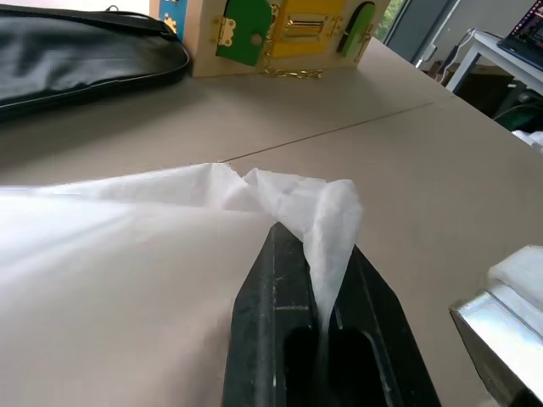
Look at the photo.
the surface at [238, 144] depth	341 millimeters
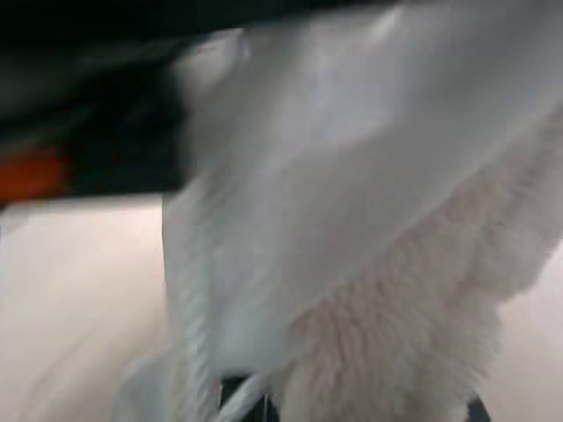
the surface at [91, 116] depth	73 millimeters
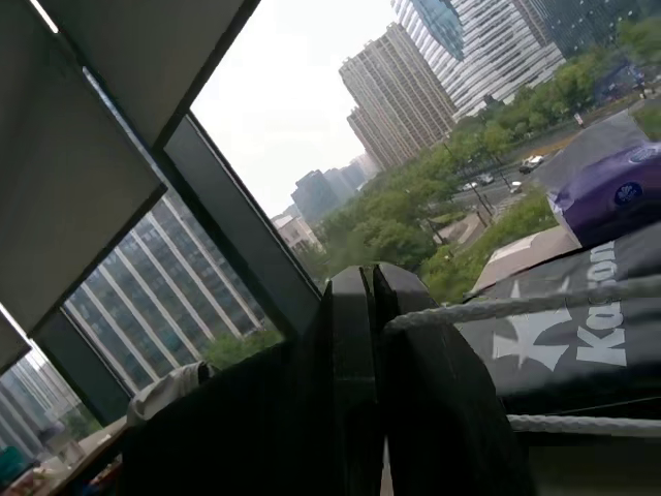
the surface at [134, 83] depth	1245 millimeters
